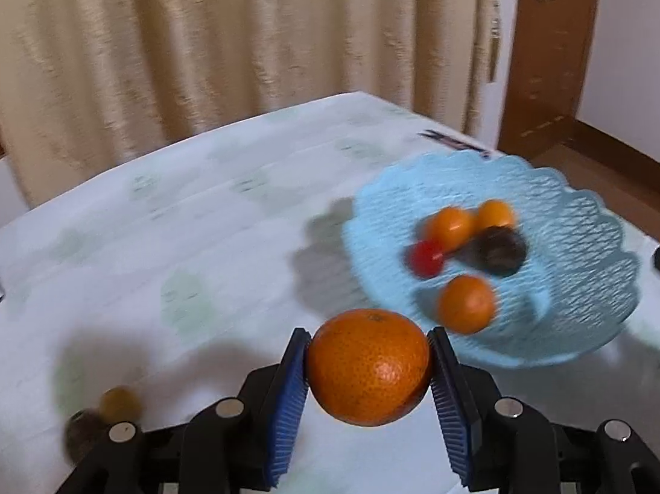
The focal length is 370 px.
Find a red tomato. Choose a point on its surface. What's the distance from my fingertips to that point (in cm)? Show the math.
Where the fingertips would meet: at (367, 339), depth ≈ 13.1 cm
Red tomato: at (428, 256), depth ≈ 26.8 cm
Ahead = object depth - fingertip depth = 26.8 - 13.1 = 13.7 cm
Right of the fingertips ≈ 4.4 cm
Down from the fingertips ≈ -2.4 cm
Total distance = sqrt(ahead^2 + right^2 + down^2) = sqrt(13.7^2 + 4.4^2 + (-2.4)^2) = 14.6 cm
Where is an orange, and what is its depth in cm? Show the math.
Location: (367, 360)
Edges: (306, 367), (428, 367)
Apparent span = 428 - 306 = 122 px
Real span ≈ 3.4 cm
Depth = focal length * real span / apparent span = 370 * 3.4 / 122 = 10.3 cm
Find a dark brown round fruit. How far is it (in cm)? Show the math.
Location: (498, 249)
Edges: (499, 226), (499, 276)
Apparent span = 276 - 226 = 50 px
Real span ≈ 3.8 cm
Depth = focal length * real span / apparent span = 370 * 3.8 / 50 = 28.1 cm
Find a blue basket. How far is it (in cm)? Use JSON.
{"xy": [572, 295], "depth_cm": 25.1}
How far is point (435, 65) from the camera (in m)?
0.888
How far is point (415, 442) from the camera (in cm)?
18.8
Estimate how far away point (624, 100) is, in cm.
180.7
